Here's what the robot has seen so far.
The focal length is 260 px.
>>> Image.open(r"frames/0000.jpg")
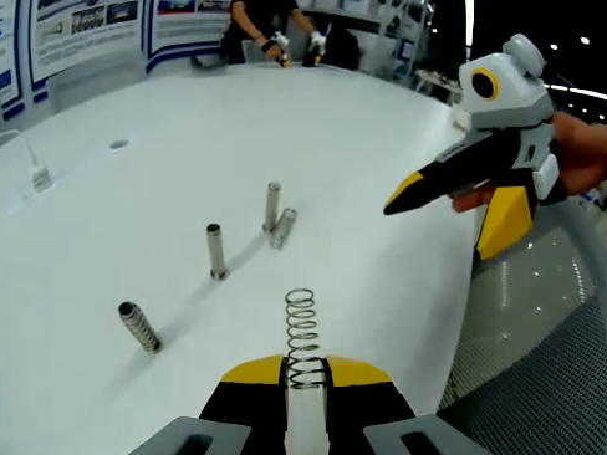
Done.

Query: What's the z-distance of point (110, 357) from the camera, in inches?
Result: 5.9 inches.
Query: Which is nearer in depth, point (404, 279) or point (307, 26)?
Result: Point (404, 279).
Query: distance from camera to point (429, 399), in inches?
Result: 6.6 inches.
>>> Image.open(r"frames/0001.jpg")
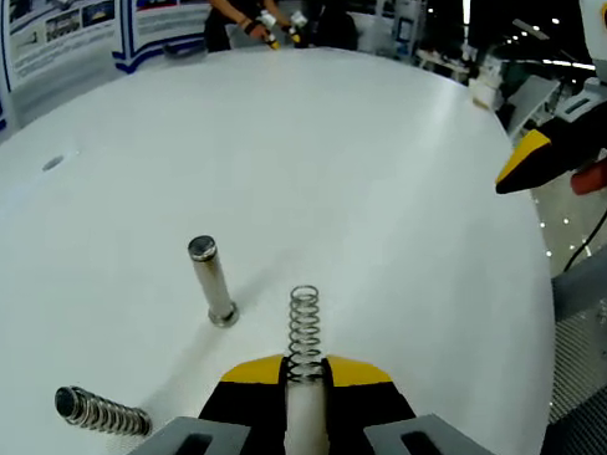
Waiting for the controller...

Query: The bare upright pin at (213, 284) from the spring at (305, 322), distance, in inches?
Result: 2.3 inches.
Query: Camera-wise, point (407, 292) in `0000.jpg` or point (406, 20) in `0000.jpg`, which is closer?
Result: Point (407, 292) in `0000.jpg`.
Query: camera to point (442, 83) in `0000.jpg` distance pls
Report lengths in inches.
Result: 168.9 inches.
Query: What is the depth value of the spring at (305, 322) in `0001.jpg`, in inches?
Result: 5.4 inches.
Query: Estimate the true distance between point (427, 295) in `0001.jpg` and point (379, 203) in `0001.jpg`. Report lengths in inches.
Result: 3.7 inches.
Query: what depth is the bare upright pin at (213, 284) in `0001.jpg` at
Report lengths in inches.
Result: 4.2 inches.
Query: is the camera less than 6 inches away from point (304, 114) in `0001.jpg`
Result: No.
